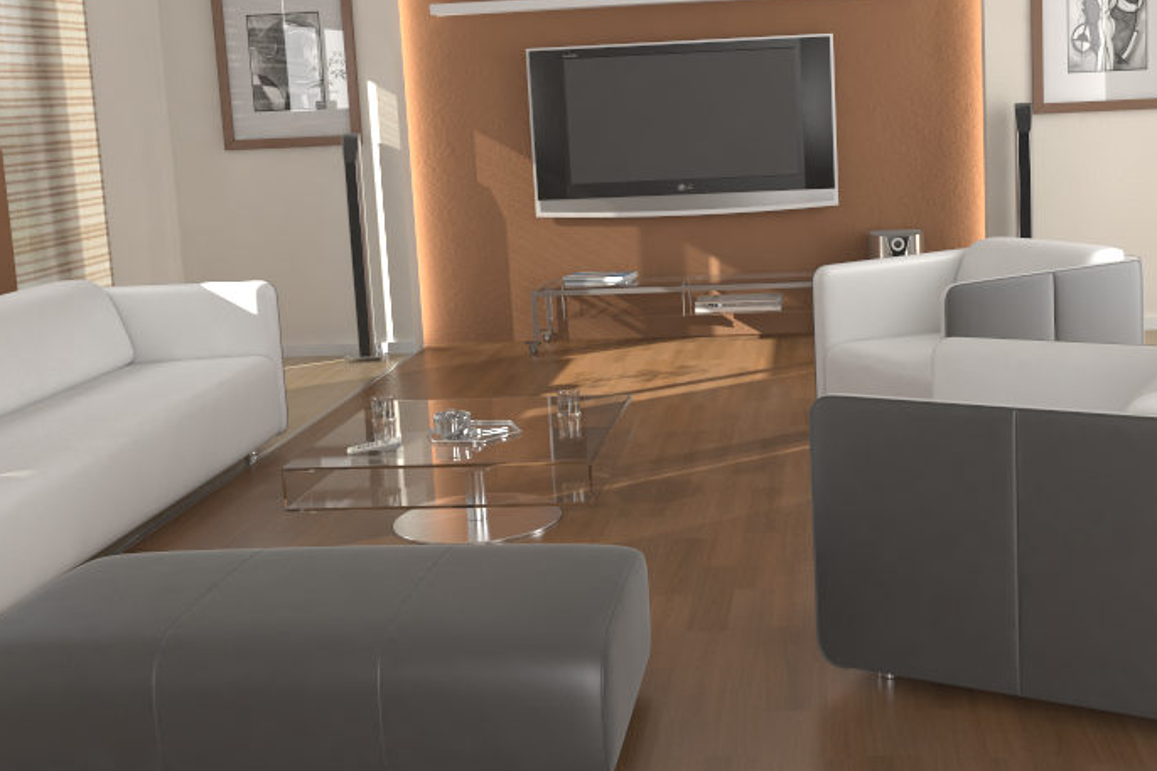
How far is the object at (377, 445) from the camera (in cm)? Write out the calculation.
Edge pixels: (347, 451), (401, 440)
Physical size ≈ 16.6 cm
Apparent size = √((401 − 347)² + (451 − 440)²) = 55 px
Focal length ≈ 1500 px
Depth = focal length × physical size ÷ apparent size = 1500 × 16.6 ÷ 55 = 452.7 cm
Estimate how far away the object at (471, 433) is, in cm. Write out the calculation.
Edge pixels: (432, 442), (516, 424)
Physical size ≈ 26.4 cm
Apparent size = √((516 − 432)² + (442 − 424)²) = 86 px
Depth = focal length × physical size ÷ apparent size = 1500 × 26.4 ÷ 86 = 460.5 cm
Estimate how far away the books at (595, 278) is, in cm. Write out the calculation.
Edge pixels: (561, 280), (637, 278)
Physical size ≈ 39.4 cm
Apparent size = √((637 − 561)² + (280 − 278)²) = 76 px
Depth = focal length × physical size ÷ apparent size = 1500 × 39.4 ÷ 76 = 777.6 cm
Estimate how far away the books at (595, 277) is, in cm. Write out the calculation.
Edge pixels: (562, 279), (637, 278)
Physical size ≈ 39.3 cm
Apparent size = √((637 − 562)² + (279 − 278)²) = 75 px
Depth = focal length × physical size ÷ apparent size = 1500 × 39.3 ÷ 75 = 786.0 cm
